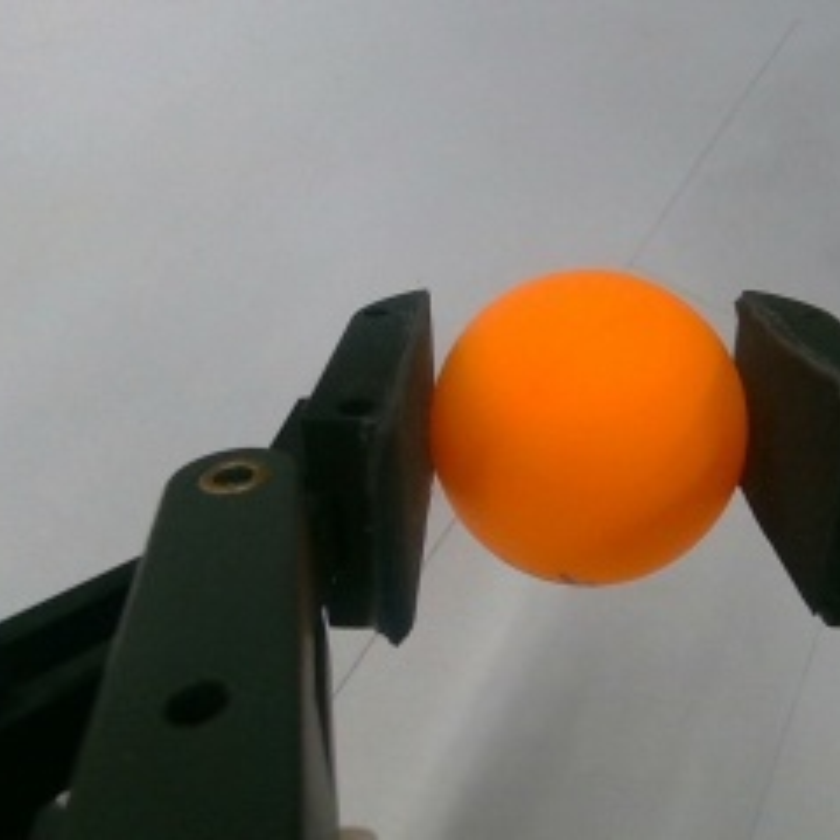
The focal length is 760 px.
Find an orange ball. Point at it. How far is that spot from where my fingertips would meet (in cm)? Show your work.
Where the fingertips would meet: at (568, 387), depth ≈ 10.8 cm
Orange ball: at (589, 407), depth ≈ 9.2 cm
Forward = object depth − fingertip depth = 9.2 − 10.8 = -1.6 cm
Right of the fingertips ≈ 0.2 cm
Down from the fingertips ≈ 0.3 cm
Straight-line distance = √(forward² + right² + down²) = √((-1.6)² + 0.2² + 0.3²) = 1.6 cm
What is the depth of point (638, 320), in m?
0.10
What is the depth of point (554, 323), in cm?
9.7
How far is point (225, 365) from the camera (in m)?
0.20
